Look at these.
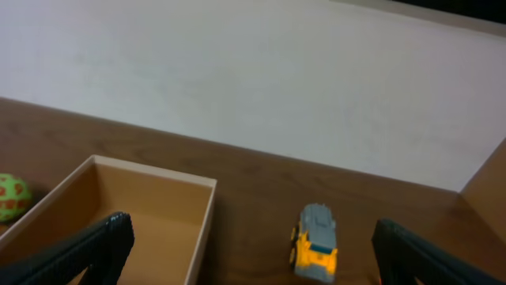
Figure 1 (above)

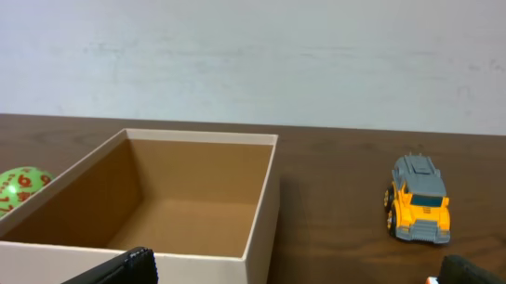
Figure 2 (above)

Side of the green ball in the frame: left.
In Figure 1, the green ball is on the left.
